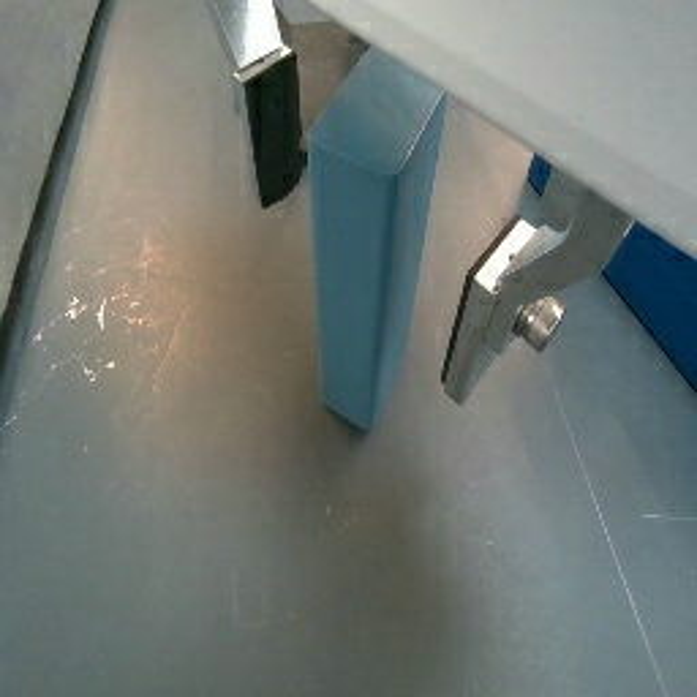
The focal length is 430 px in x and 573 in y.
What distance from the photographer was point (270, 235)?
232 mm

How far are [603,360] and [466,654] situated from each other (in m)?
0.12

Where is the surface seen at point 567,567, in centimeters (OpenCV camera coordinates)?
(8.5, 6.1, 15.7)

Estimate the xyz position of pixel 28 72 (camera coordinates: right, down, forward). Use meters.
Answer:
(-0.191, -0.127, 0.258)

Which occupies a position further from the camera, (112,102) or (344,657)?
(112,102)

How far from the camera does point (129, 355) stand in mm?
198

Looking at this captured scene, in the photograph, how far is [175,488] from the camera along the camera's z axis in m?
0.17

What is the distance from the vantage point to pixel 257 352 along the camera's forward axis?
199 millimetres

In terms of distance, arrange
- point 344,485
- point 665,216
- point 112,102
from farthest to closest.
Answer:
1. point 112,102
2. point 344,485
3. point 665,216

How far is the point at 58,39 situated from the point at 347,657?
338mm

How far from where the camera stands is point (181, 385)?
0.19 m

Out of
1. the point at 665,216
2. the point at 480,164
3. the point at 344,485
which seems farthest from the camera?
the point at 480,164

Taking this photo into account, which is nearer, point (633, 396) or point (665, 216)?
point (665, 216)

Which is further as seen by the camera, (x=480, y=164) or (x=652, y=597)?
(x=480, y=164)

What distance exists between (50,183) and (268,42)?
19.4cm

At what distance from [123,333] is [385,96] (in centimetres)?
15.4

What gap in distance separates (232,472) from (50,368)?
9.8cm

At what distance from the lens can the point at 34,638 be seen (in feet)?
0.48

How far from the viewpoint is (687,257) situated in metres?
0.18

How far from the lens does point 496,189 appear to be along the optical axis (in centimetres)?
24.9

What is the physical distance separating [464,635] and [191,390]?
0.13 metres

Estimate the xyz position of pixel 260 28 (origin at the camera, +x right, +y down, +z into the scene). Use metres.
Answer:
(-0.025, -0.074, 0.129)

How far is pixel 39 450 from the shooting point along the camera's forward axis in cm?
17.8
